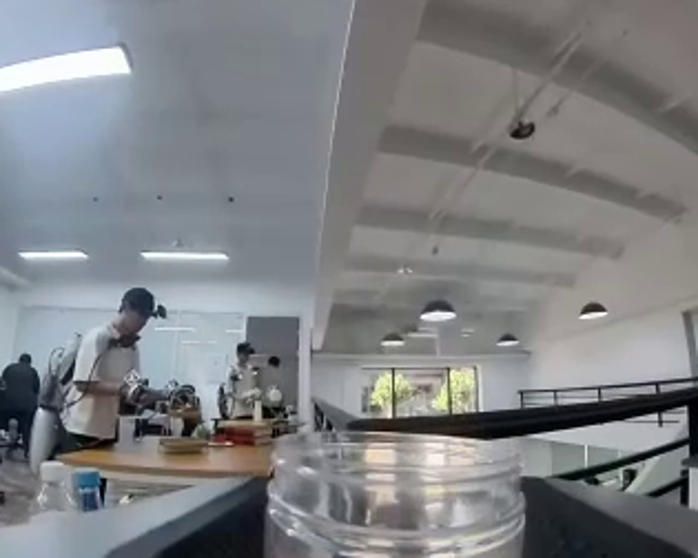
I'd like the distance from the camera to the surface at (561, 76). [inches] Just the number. 90.6
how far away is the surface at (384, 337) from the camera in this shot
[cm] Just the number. 740.6
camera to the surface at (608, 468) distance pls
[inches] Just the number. 34.3
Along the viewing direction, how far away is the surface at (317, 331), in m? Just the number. 5.465
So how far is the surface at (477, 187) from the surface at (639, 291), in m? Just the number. 3.684
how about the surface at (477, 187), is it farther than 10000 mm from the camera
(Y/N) N.
